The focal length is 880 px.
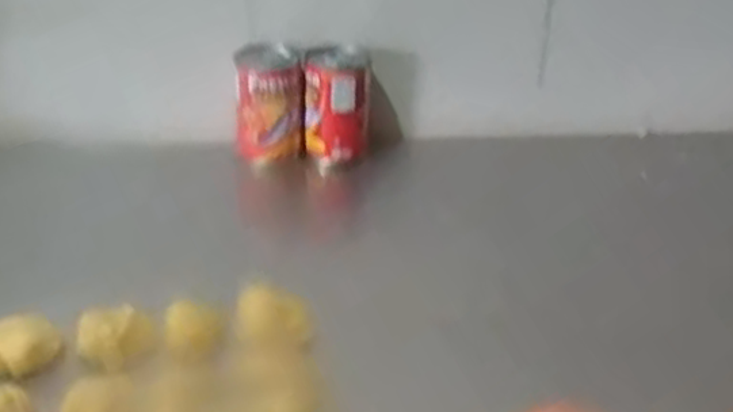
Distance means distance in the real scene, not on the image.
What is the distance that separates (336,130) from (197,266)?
17.8 centimetres

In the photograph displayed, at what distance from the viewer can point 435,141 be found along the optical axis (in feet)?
2.50

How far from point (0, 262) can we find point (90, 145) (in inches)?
4.84

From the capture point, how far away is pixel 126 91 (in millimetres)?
725

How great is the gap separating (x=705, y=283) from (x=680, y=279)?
0.78 inches

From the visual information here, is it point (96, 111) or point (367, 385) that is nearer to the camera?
point (367, 385)

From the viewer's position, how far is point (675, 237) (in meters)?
0.71

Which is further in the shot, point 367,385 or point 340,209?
point 340,209

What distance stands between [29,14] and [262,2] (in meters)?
0.19

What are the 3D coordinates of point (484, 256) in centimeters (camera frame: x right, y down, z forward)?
(8.4, 3.6, 62.9)

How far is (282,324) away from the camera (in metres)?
0.52

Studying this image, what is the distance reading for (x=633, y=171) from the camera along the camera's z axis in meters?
0.73

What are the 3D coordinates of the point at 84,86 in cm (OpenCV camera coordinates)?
(-23.3, -9.9, 72.0)

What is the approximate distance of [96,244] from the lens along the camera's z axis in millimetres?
748

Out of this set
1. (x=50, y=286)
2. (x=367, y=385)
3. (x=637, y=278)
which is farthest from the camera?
(x=50, y=286)

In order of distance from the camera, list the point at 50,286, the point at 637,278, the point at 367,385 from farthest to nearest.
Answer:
the point at 50,286, the point at 637,278, the point at 367,385

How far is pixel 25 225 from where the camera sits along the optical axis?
73.6 cm

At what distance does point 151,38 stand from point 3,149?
0.511 feet

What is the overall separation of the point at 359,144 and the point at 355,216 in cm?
5.8

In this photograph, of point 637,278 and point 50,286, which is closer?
point 637,278

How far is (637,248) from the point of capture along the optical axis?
2.253 ft

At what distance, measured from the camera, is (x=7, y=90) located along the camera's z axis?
0.71 metres

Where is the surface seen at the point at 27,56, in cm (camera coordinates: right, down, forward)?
(-27.5, -12.1, 70.5)
